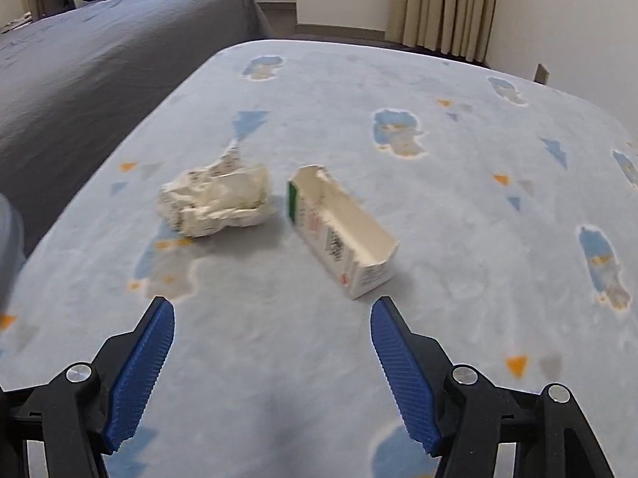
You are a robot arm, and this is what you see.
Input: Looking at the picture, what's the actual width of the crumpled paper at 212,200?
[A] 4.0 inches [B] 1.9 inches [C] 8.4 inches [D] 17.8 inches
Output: [B] 1.9 inches
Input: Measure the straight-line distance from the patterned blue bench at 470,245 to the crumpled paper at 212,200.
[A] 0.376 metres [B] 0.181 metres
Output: [B] 0.181 metres
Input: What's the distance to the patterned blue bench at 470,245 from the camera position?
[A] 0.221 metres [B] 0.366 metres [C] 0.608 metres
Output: [A] 0.221 metres
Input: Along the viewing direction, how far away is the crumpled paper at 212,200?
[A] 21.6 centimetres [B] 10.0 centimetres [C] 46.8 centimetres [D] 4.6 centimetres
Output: [A] 21.6 centimetres
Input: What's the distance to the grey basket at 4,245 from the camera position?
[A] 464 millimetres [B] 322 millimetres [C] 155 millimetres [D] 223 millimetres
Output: [D] 223 millimetres
